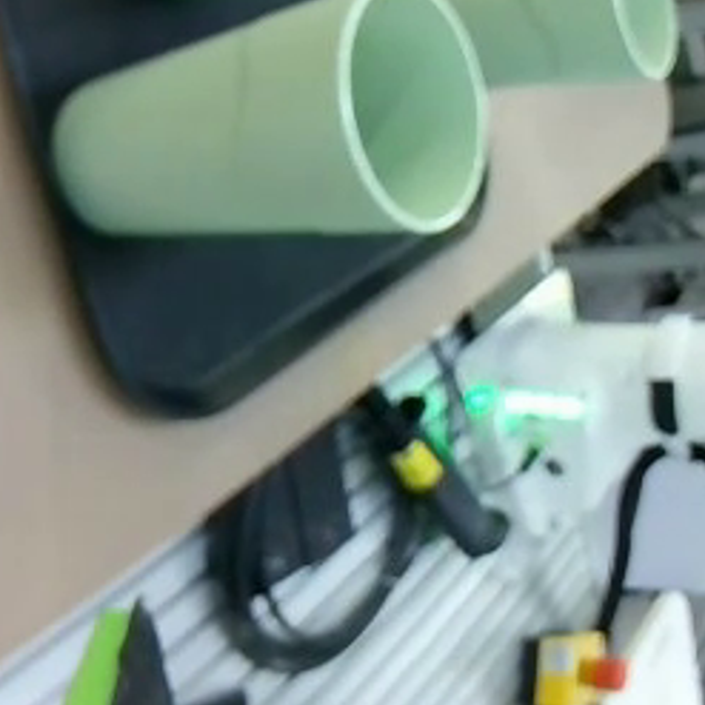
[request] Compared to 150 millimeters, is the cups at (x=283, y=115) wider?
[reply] no
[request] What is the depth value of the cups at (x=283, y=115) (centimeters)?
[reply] 32.1 centimeters
